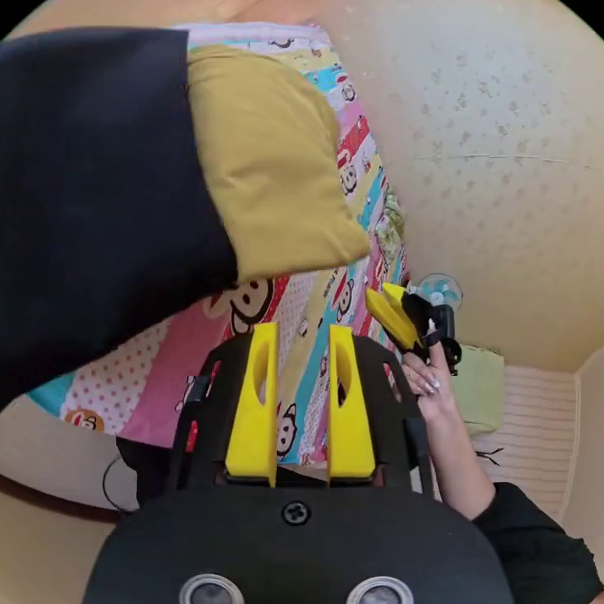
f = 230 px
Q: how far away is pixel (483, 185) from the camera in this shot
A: about 111 centimeters
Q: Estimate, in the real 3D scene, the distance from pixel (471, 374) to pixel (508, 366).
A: about 78 centimeters
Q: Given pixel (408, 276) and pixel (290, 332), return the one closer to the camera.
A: pixel (290, 332)
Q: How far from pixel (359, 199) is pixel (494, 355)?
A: about 242 centimeters
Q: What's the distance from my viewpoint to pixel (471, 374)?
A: about 201 centimeters
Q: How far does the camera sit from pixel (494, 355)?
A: about 206 centimeters
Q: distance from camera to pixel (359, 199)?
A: about 100 centimeters
